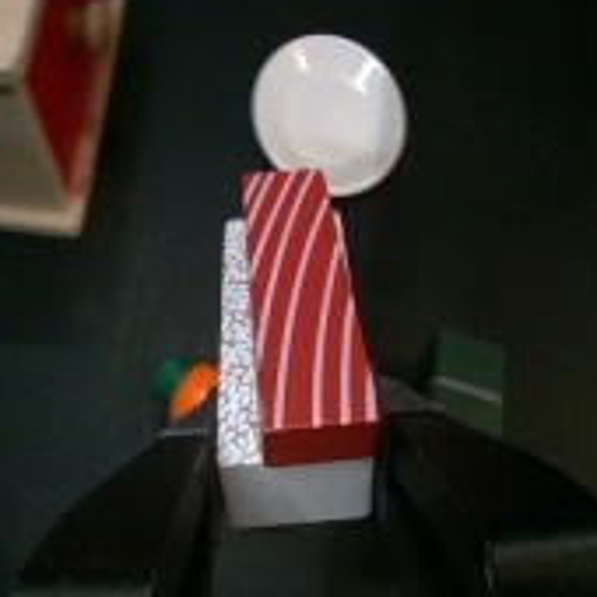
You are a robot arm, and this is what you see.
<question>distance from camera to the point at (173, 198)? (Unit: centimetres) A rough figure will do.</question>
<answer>It's roughly 33 centimetres from the lens.</answer>
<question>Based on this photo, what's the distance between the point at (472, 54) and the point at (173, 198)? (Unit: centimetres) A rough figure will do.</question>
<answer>Just about 22 centimetres.</answer>
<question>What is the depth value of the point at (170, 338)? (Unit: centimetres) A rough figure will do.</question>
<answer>The depth is 30 centimetres.</answer>
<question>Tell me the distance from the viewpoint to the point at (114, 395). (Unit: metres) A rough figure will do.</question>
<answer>I'd say 0.29 metres.</answer>
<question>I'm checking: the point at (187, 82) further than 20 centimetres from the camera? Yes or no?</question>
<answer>Yes</answer>
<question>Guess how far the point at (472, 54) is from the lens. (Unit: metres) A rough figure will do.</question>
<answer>Its depth is about 0.38 metres.</answer>
